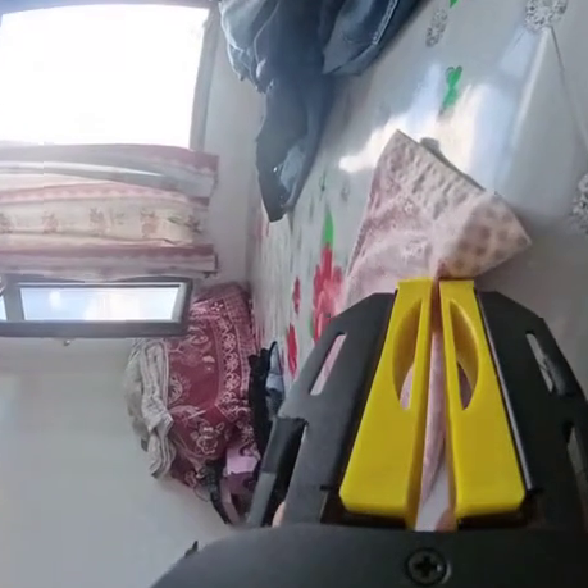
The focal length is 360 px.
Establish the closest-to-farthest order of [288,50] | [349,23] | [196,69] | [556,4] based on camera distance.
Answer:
[556,4]
[349,23]
[288,50]
[196,69]

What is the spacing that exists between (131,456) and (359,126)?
204.0 centimetres

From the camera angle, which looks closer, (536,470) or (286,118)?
(536,470)

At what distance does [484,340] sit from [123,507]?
6.829 ft

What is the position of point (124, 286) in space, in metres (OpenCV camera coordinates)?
(-1.103, -0.046, 2.300)

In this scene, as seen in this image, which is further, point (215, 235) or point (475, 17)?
point (215, 235)

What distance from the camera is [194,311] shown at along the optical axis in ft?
6.880

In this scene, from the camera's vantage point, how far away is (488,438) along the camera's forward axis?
2.39 inches

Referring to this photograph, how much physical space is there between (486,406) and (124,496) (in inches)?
82.84

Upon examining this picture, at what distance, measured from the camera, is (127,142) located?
1.677 meters

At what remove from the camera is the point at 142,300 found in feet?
7.248

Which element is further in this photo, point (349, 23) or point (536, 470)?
point (349, 23)

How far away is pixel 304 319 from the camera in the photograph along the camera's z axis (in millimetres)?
690

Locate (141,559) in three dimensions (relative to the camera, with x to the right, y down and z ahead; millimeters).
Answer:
(-811, 1187, 1416)

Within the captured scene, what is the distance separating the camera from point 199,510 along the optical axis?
1633mm

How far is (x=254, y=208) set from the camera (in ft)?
6.234

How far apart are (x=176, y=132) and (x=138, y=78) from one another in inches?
14.83

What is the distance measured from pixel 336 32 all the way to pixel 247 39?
0.221 metres

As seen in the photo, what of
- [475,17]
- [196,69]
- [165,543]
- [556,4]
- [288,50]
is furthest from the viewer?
[196,69]

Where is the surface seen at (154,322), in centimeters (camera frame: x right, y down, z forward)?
(-75.4, 14.5, 193.0)

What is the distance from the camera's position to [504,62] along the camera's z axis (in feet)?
0.506

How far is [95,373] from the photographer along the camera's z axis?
2223 mm

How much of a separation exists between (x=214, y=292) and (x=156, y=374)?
2.049ft
